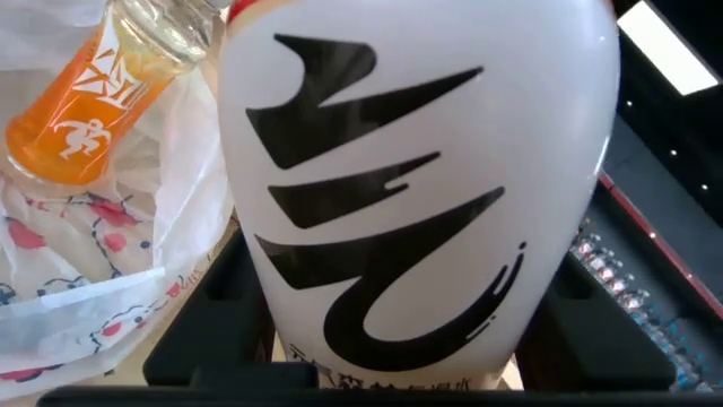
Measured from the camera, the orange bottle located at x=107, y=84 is 22.3 cm away.
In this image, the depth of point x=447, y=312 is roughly 6.7 cm.
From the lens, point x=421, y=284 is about 6.3 cm away.
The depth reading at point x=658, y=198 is 230.2 cm.
